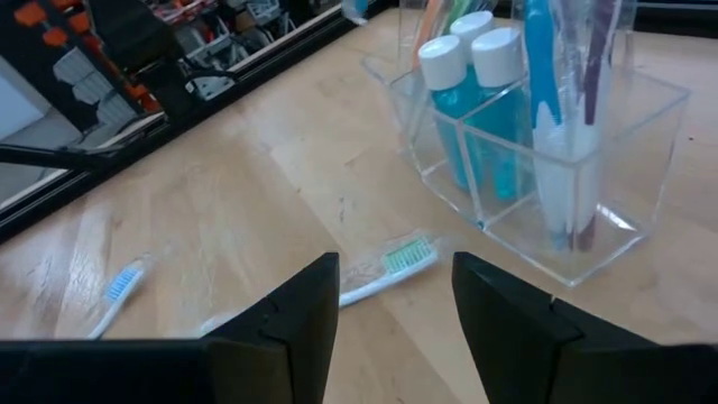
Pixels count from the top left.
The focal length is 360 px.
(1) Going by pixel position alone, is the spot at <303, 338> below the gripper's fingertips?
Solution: yes
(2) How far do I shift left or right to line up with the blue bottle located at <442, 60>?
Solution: right by 0.031 m
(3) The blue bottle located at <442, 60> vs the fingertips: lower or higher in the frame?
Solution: higher
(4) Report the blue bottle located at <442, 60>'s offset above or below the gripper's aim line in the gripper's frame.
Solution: up by 0.060 m
